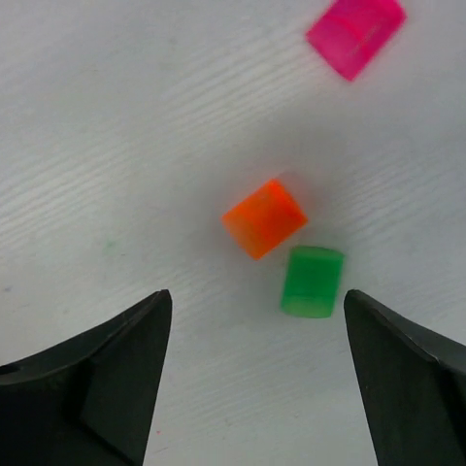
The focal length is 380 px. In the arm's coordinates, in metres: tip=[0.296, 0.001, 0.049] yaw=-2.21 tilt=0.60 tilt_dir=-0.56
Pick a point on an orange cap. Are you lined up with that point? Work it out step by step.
Orange cap: pixel (269, 216)
Where the gripper would land if it went straight down: (261, 262)
Offset right in the picture ≈ 0.004 m
Offset up in the picture ≈ 0.022 m
Picture right, in the arm's axes = (cos(yaw), sin(yaw)) = (cos(-2.21), sin(-2.21)) = (-0.597, -0.803)
Picture up, in the arm's axes = (-sin(yaw), cos(yaw)) = (0.803, -0.597)
Move = offset right · picture right + offset up · picture up = 0.004 · (-0.597, -0.803) + 0.022 · (0.803, -0.597) = (0.015, -0.016) m
Goal = tip + move = (0.296, 0.001) + (0.015, -0.016) = (0.311, -0.015) m
Length of the move = √(0.015² + (-0.016)²) = 0.022 m
Lined up (within 0.02 m)? 0.022 ≥ 0.02, so no
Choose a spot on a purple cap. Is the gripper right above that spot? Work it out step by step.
Purple cap: pixel (353, 29)
Where the gripper would land if it went straight down: (261, 262)
Offset right in the picture ≈ 0.036 m
Offset up in the picture ≈ 0.095 m
Picture right, in the arm's axes = (cos(yaw), sin(yaw)) = (cos(-2.21), sin(-2.21)) = (-0.597, -0.803)
Picture up, in the arm's axes = (-sin(yaw), cos(yaw)) = (0.803, -0.597)
Move = offset right · picture right + offset up · picture up = 0.036 · (-0.597, -0.803) + 0.095 · (0.803, -0.597) = (0.055, -0.086) m
Goal = tip + move = (0.296, 0.001) + (0.055, -0.086) = (0.351, -0.085) m
Length of the move = √(0.055² + (-0.086)²) = 0.102 m
Lined up (within 0.02 m)? 0.102 ≥ 0.02, so no
